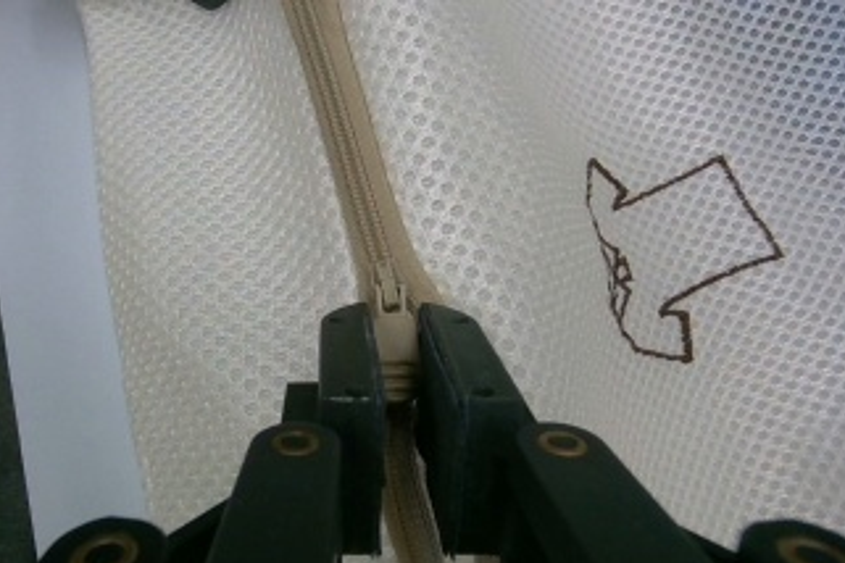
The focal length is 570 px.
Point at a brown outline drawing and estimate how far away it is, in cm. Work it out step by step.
Position in the image: (622, 203)
Edge pixels: (606, 267), (771, 232)
Span in the image = sqrt((771 - 606)^2 + (267 - 232)^2) = 169 px
True span: about 4.7 cm
Distance = focal length * true span / span in the image = 570 * 4.7 / 169 = 15.9 cm
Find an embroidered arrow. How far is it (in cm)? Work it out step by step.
Position in the image: (683, 232)
Edge pixels: (609, 268), (768, 233)
Span in the image = sqrt((768 - 609)^2 + (268 - 233)^2) = 163 px
True span: about 4.5 cm
Distance = focal length * true span / span in the image = 570 * 4.5 / 163 = 15.7 cm
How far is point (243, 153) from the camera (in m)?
0.143
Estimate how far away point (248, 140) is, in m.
0.143
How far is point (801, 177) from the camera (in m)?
0.163
